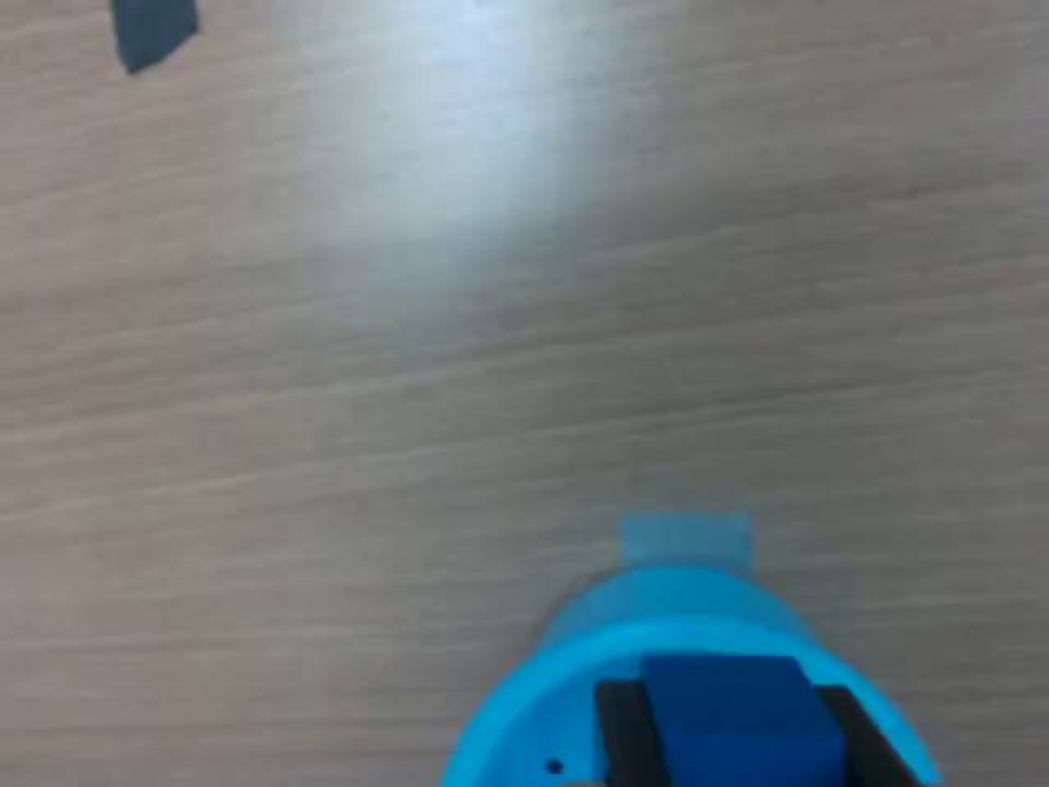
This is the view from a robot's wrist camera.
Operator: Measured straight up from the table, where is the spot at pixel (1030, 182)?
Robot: 0.0 centimeters
